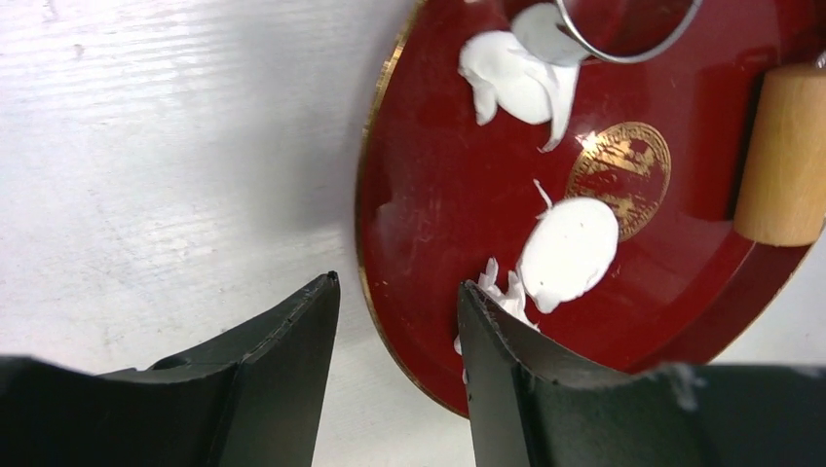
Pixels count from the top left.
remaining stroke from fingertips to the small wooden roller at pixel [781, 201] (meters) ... 0.09
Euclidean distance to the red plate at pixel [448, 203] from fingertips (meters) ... 0.07
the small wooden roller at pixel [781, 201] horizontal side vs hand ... right
